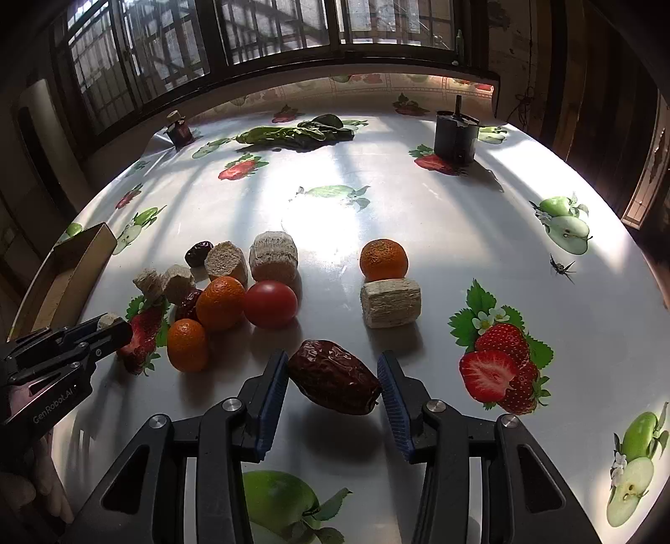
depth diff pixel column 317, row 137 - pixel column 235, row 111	-7.0 inches
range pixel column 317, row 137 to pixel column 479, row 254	10.9 inches
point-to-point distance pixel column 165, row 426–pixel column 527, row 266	9.6 inches
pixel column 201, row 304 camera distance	5.7 inches
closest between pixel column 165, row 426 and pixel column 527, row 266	pixel column 165, row 426
